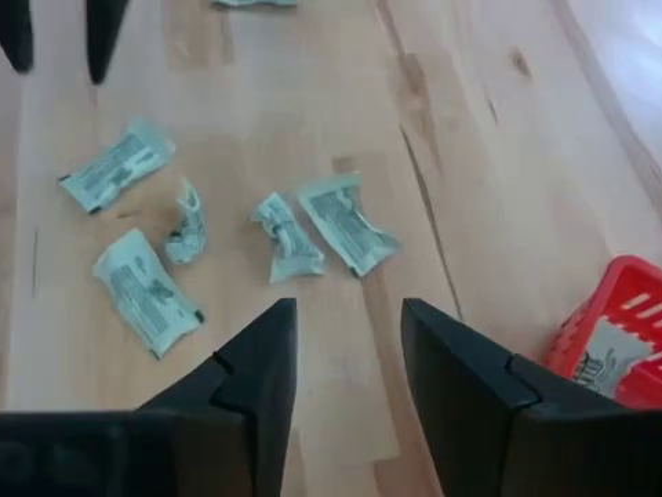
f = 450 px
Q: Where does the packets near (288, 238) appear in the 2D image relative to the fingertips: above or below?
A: above
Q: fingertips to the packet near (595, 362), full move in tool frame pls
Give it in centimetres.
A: right 11.0 cm, then down 6.0 cm, then forward 6.9 cm
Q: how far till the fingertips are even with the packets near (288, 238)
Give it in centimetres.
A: 11.4 cm
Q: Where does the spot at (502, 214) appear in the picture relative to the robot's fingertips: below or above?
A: above
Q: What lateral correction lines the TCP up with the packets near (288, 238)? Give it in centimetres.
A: left 2.5 cm
